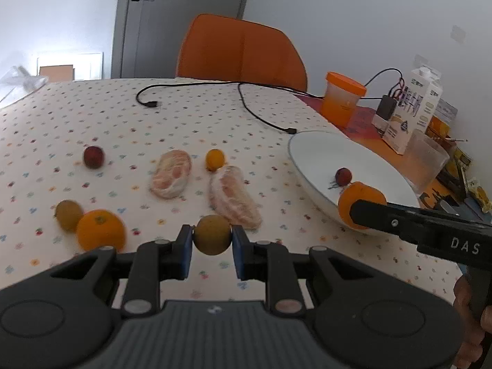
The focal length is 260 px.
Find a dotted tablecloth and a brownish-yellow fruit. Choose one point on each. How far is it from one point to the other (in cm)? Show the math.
Dotted tablecloth: at (44, 133), depth ≈ 29.4 cm
Brownish-yellow fruit: at (212, 234), depth ≈ 13.7 cm
Offset in the image plane ≈ 24.7 cm
Depth offset = 29.4 − 13.7 = 15.7 cm
Straight-line distance = √(offset in the image plane² + depth offset²) = √(24.7² + 15.7²) = 29.3 cm
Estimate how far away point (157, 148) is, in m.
0.316
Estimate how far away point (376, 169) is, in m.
0.346
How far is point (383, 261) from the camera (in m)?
0.227
